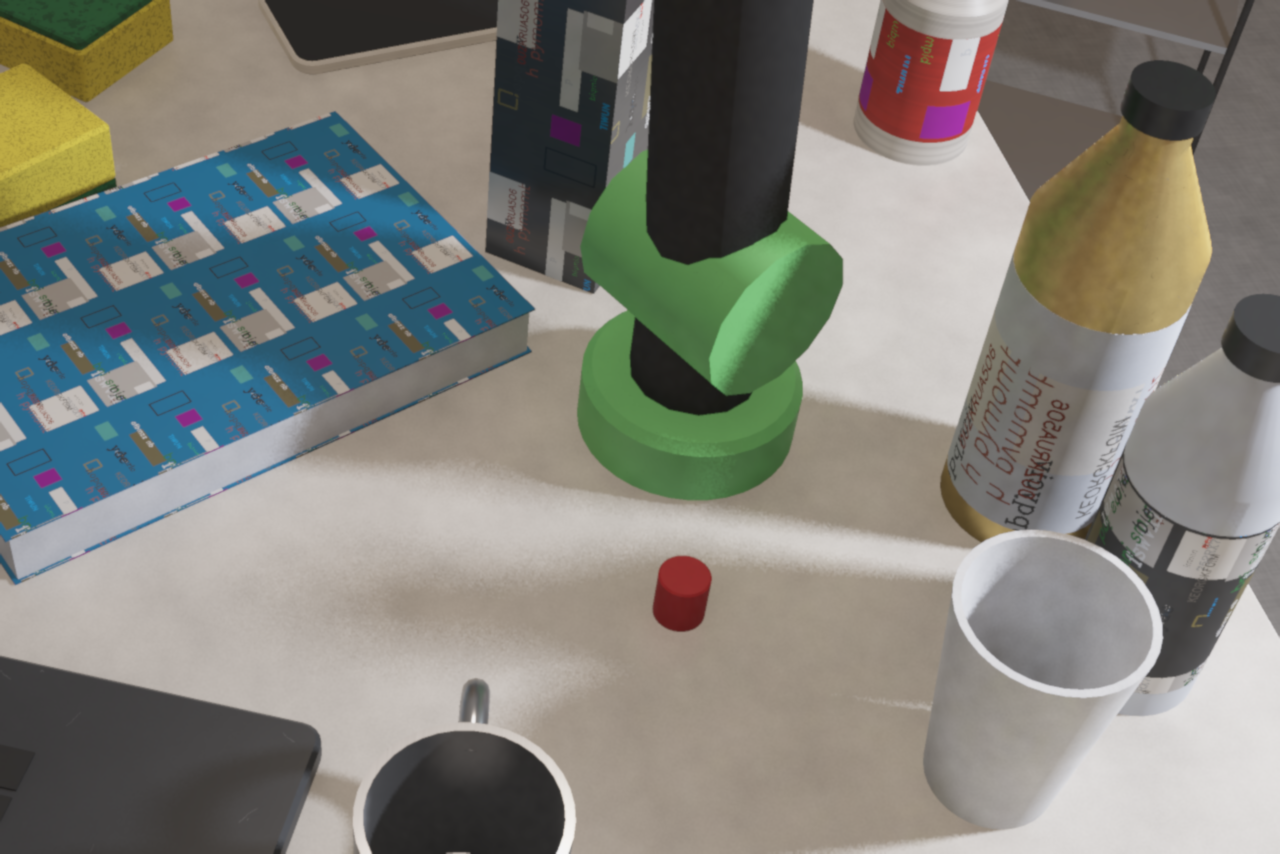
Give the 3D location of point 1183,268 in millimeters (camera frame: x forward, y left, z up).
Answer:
(667, -198, 58)

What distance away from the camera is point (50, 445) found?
0.726 metres

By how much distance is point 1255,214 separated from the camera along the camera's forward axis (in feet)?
7.725

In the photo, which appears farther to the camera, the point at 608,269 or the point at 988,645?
the point at 608,269

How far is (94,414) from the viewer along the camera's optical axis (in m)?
0.739

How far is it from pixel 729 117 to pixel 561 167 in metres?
0.184

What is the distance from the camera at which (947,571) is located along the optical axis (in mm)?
763

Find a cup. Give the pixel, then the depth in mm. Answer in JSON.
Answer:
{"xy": [1048, 638], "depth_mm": 676}

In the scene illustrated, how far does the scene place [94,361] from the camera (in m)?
0.760

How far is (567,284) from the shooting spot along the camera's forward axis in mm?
863

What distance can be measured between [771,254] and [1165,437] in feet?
0.525

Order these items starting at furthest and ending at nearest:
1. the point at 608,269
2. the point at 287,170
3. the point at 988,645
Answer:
the point at 287,170, the point at 608,269, the point at 988,645

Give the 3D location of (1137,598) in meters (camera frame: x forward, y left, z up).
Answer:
(0.636, -0.173, -0.060)

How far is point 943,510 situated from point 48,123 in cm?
44.5

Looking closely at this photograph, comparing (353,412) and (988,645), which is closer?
(988,645)

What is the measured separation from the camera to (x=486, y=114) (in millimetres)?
949

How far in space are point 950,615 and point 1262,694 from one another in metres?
0.183

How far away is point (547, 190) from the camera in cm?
83.0
